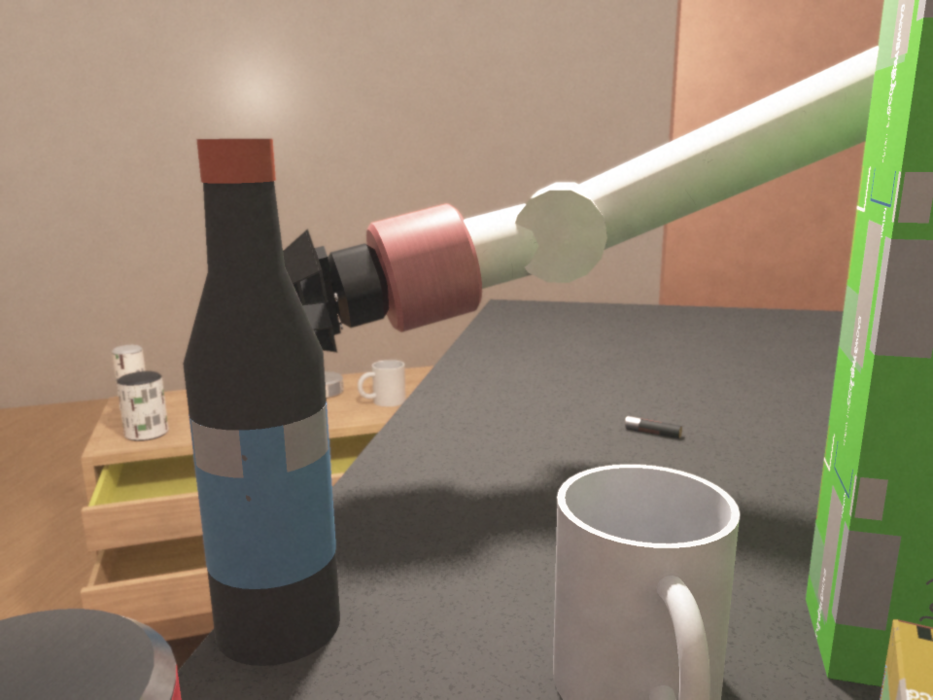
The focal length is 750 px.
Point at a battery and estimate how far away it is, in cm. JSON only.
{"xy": [653, 427], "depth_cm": 59.6}
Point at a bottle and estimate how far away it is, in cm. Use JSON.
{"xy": [259, 424], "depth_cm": 31.0}
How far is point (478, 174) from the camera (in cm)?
315.6
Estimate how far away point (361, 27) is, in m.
2.874
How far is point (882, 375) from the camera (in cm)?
29.0
